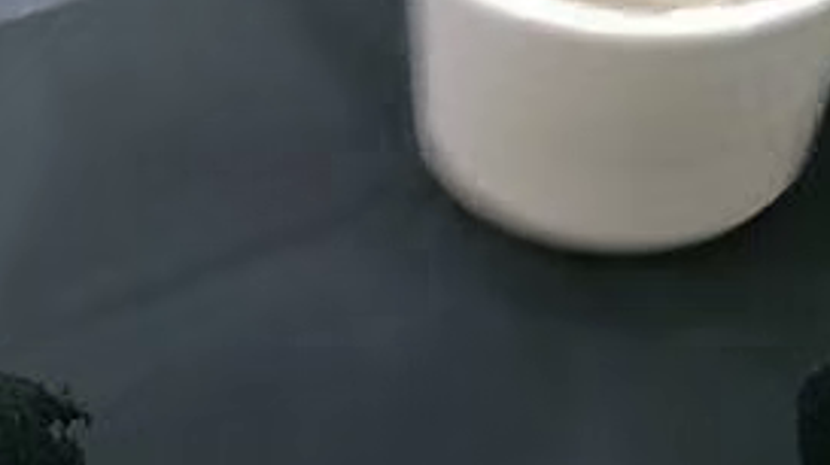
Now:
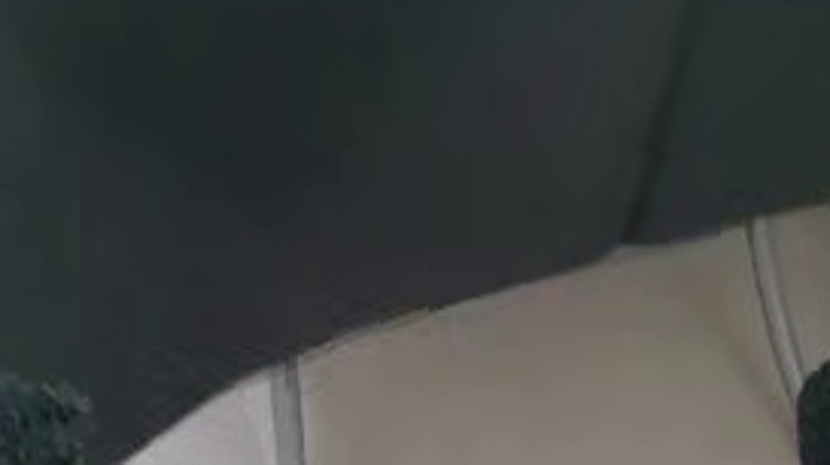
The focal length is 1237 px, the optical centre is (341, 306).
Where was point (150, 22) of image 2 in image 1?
out of view
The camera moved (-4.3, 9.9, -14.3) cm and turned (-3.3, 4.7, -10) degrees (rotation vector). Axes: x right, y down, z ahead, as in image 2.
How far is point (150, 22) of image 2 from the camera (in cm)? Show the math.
In image 1: out of view, so can't triangulate
Depth by eye ~ 27.8 cm
